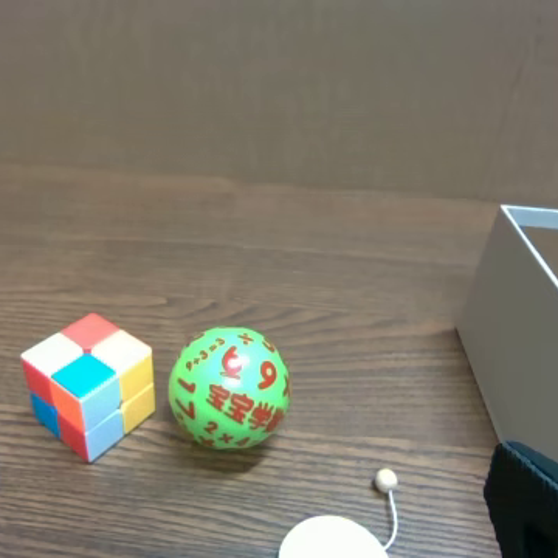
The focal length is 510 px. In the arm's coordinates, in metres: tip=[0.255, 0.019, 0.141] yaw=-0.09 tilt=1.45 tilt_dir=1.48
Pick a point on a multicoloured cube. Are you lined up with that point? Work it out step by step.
Multicoloured cube: pixel (90, 365)
Going straight down, the gripper lands: below the picture
Offset right in the picture ≈ -0.074 m
Offset up in the picture ≈ 0.133 m
Picture right, in the arm's axes = (cos(yaw), sin(yaw)) = (cos(-0.09), sin(-0.09)) = (0.996, -0.090)
Picture up, in the arm's axes = (-sin(yaw), cos(yaw)) = (0.090, 0.996)
Move = offset right × picture right + offset up × picture up = -0.074 × (0.996, -0.090) + 0.133 × (0.090, 0.996) = (-0.062, 0.139) m
Target = tip + move = (0.255, 0.019) + (-0.062, 0.139) = (0.193, 0.158) m
Length of the move = √((-0.062)² + 0.139²) = 0.152 m
Lined up (within 0.02 m)? 0.152 ≥ 0.02, so no
